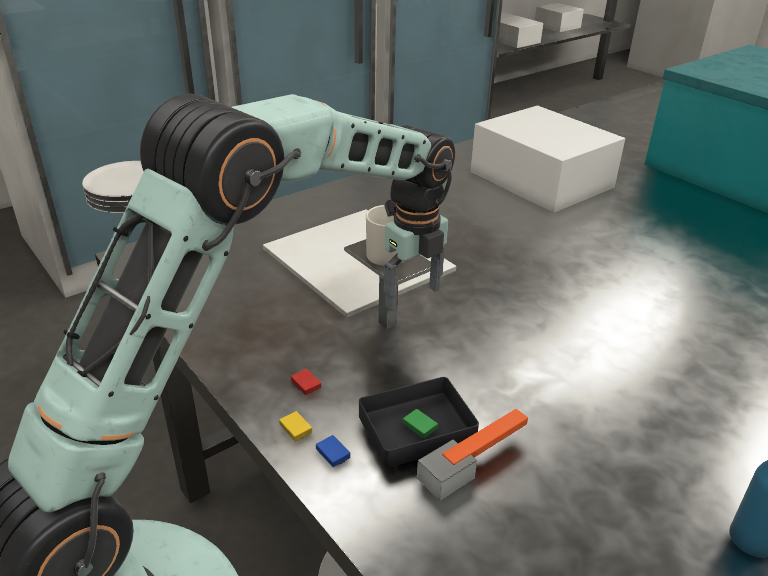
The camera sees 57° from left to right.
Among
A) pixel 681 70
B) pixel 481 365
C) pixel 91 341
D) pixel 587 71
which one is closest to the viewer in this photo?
pixel 91 341

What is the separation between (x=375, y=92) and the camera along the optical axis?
373.1 cm

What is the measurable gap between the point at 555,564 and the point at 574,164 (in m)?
1.201

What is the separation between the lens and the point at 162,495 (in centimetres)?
226.2

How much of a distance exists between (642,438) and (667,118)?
1260mm

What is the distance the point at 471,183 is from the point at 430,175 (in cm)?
121.9

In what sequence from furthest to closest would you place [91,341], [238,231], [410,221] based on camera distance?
[238,231] > [410,221] > [91,341]

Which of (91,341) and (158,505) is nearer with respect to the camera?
(91,341)

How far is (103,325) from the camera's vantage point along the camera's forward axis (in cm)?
66.9

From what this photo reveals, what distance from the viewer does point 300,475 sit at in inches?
46.77

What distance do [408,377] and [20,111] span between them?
2122 millimetres

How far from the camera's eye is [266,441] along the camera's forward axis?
49.24 inches

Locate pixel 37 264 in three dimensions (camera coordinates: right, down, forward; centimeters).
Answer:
(-167.0, -11.3, 339.3)

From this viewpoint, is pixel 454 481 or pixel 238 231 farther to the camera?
pixel 238 231

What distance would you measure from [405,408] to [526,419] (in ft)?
0.740

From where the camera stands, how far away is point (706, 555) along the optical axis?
107.3 cm

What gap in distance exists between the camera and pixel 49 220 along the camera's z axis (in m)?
2.961

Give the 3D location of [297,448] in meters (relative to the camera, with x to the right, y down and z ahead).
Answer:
(-0.152, 0.282, 1.238)

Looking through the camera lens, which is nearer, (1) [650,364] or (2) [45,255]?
(1) [650,364]

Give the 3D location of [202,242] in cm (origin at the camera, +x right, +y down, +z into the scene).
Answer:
(-17.1, -4.3, 66.4)

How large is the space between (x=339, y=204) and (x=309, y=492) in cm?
103.2

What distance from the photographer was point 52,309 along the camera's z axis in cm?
309.1

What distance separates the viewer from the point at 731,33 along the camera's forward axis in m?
5.879
